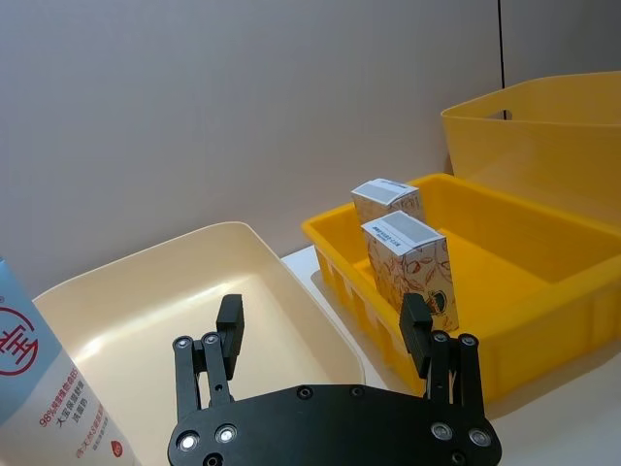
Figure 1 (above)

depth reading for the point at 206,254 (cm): 45.9
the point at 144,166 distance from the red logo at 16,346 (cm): 26.1
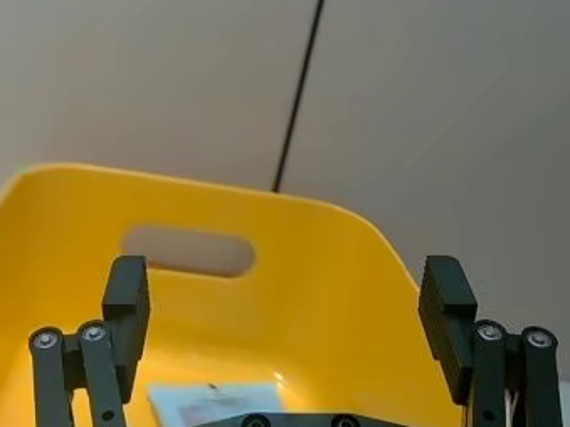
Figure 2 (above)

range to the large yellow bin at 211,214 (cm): 38.3
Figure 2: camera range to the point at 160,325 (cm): 40.9
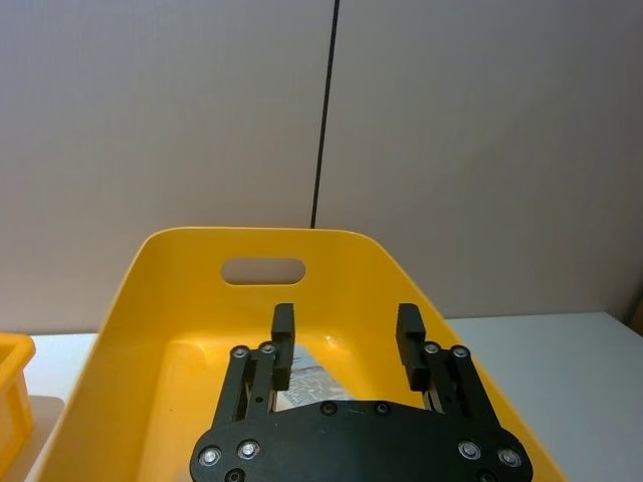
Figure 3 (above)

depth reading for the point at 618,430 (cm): 35.1
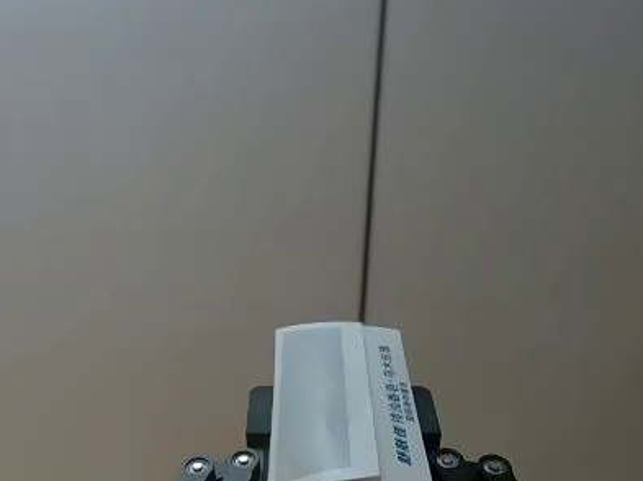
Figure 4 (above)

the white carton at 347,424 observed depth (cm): 14.1
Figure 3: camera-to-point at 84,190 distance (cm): 32.6
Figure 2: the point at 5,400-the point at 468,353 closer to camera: point at 468,353
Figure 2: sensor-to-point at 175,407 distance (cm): 37.9
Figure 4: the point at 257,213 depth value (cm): 41.2
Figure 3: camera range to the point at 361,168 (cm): 37.1
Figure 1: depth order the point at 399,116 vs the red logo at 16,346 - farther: point at 399,116
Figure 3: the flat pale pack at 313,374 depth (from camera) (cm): 32.6
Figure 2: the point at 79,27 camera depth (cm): 34.0
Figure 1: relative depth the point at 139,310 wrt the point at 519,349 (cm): 21.6
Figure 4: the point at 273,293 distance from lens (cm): 41.7
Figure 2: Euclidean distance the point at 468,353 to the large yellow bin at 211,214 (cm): 24.8
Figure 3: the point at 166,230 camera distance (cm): 33.1
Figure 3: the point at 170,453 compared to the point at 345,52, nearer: point at 170,453
